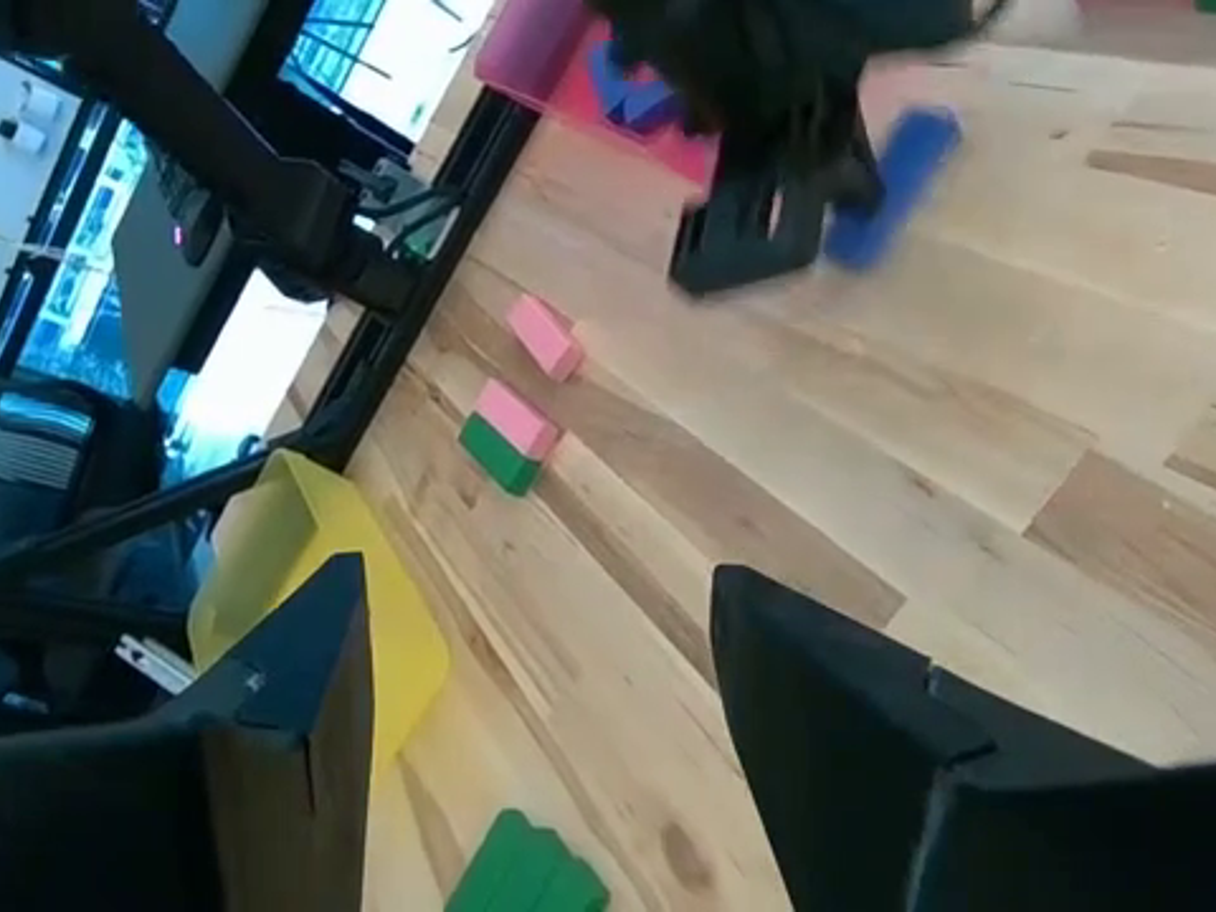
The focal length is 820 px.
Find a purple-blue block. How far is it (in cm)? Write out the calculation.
Pixel: (925, 135)
Endpoints: (839, 263), (943, 110)
Apparent size = √((943 - 839)² + (263 - 110)²) = 185 px
Actual size ≈ 8.0 cm
Depth = focal length × actual size / apparent size = 820 × 8.0 / 185 = 35.5 cm
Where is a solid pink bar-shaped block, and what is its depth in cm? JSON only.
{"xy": [538, 325], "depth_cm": 54.6}
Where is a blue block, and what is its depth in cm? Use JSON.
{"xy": [639, 105], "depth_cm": 49.7}
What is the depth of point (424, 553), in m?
0.586
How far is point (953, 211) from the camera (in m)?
0.359
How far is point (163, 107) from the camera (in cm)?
44.6
